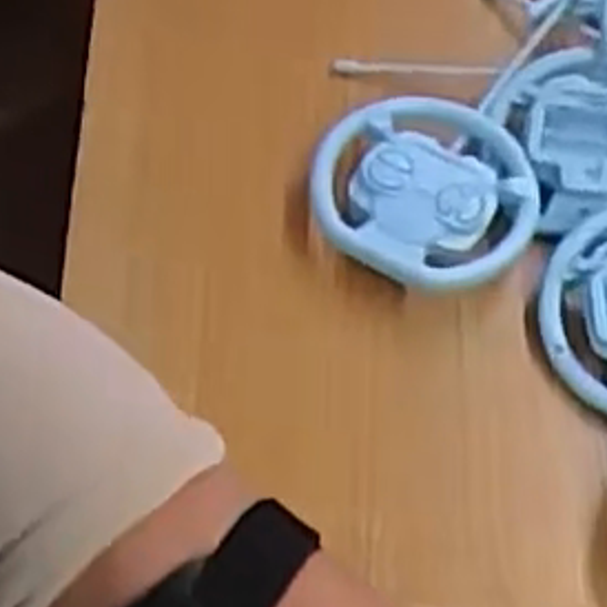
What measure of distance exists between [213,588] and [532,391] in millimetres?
292

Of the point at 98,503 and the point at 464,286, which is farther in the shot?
the point at 464,286

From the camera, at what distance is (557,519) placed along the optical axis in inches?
24.23

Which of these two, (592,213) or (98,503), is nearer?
(98,503)

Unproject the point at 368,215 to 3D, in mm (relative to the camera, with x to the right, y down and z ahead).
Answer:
(30, -41, 639)

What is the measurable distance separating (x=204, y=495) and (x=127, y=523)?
0.02m

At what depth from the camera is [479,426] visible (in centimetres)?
62.8

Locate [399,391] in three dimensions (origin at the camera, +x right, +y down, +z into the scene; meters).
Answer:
(0.045, 0.040, 0.641)

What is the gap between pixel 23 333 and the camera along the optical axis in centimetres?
39.9

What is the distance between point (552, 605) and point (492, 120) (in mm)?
231

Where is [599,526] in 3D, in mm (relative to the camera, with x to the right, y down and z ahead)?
(130, 97, 610)

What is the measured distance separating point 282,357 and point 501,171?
139 millimetres

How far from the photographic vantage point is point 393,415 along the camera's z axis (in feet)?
2.11

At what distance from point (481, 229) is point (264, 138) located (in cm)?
62.1

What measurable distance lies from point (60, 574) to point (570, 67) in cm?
42.0

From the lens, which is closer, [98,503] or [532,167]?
[98,503]

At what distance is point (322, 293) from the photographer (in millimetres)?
658

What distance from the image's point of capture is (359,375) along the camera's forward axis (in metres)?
0.65

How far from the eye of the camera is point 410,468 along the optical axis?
25.17 inches

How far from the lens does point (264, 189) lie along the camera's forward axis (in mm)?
1261

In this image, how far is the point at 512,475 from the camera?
0.62 meters
